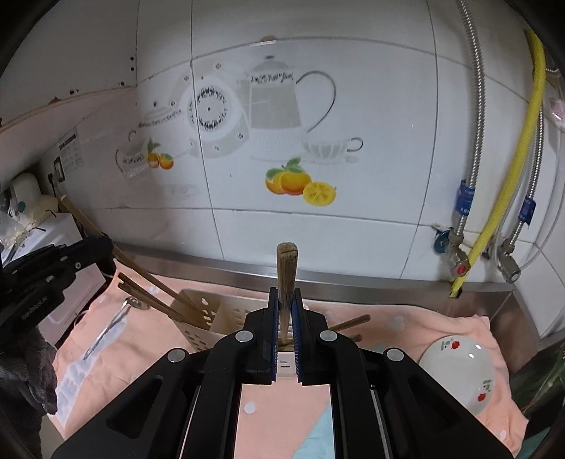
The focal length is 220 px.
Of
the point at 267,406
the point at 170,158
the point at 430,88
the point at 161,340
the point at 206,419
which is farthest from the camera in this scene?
the point at 161,340

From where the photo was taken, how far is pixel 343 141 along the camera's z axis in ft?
0.80

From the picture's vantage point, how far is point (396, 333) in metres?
0.35

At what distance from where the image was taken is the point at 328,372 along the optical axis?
0.06 meters

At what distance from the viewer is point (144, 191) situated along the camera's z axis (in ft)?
1.19

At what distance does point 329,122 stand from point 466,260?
256mm

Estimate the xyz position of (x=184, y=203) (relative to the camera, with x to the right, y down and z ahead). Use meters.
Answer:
(-0.172, -0.065, 0.356)

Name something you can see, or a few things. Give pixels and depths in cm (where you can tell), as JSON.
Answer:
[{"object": "metal spoon", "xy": [109, 327], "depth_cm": 36.3}, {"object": "holder", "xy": [219, 313], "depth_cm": 30.3}, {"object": "small white dish", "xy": [459, 374]}]

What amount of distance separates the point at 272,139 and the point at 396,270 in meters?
0.28

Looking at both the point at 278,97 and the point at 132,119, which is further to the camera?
the point at 132,119

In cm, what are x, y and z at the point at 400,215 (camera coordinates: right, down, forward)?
(17.1, -3.6, 27.8)

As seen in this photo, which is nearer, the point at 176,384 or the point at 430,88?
the point at 176,384

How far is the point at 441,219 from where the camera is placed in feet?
0.86

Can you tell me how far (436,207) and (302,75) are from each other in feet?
0.83

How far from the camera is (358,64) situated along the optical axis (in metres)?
0.18

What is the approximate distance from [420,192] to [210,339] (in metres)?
0.35

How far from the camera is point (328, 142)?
0.25 meters

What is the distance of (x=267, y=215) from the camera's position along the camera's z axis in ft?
1.09
